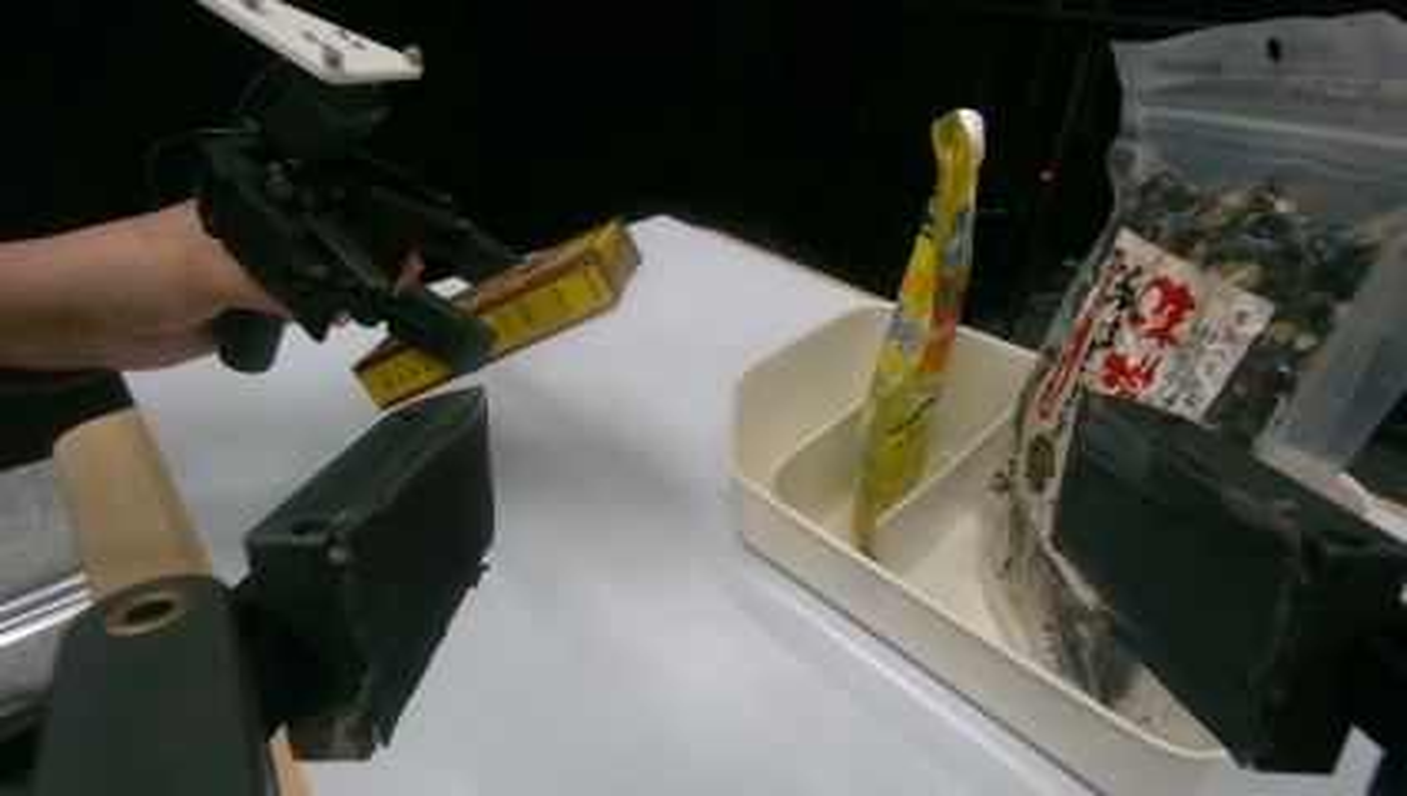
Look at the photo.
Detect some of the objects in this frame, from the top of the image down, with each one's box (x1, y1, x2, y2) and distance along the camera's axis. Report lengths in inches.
- clear plastic food bag: [989, 13, 1407, 743]; 8.3 in
- yellow tube packet: [853, 109, 986, 561]; 11.6 in
- white plastic tray: [733, 302, 1228, 793]; 15.0 in

